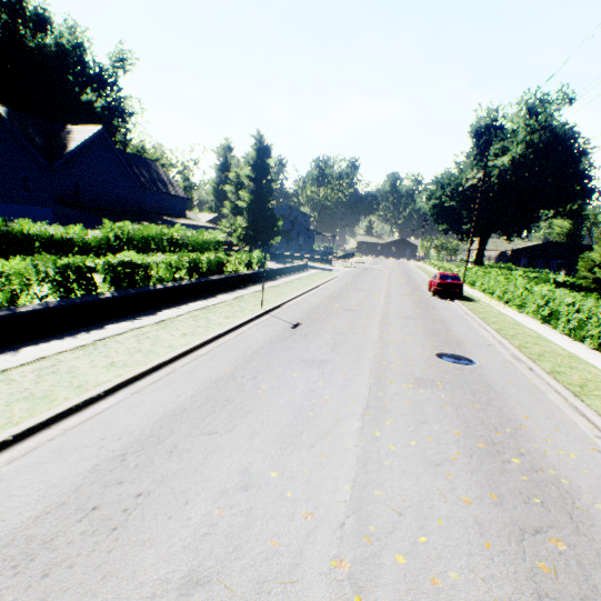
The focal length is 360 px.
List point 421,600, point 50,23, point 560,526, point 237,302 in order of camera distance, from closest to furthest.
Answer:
point 421,600 → point 560,526 → point 237,302 → point 50,23

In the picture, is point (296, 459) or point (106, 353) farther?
point (106, 353)

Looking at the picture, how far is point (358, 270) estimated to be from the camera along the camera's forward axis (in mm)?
42439

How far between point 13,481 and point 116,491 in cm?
117

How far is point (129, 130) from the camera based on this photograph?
51.6 metres

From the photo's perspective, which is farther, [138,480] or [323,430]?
[323,430]

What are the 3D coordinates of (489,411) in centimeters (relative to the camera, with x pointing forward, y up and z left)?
(691, -222, -375)

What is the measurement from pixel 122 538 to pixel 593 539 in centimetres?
505

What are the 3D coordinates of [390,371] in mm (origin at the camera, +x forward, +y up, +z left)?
(8662, -1775, -2221)

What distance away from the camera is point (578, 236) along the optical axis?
72.5 m

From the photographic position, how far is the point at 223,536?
11.3 feet

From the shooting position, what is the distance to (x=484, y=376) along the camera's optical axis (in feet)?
29.6

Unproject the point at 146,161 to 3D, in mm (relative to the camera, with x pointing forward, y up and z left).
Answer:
(47105, 17772, 19920)

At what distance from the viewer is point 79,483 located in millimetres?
4000

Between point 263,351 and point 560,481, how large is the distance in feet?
21.5

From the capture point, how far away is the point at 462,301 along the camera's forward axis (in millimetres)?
22580

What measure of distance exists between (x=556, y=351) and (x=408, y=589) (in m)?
11.7

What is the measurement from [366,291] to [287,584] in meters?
21.4

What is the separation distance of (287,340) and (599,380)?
332 inches

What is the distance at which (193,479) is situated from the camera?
13.9ft

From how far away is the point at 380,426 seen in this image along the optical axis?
5930mm

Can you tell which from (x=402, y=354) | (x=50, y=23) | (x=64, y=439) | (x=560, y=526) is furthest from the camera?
(x=50, y=23)

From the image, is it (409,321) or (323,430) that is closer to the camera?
(323,430)
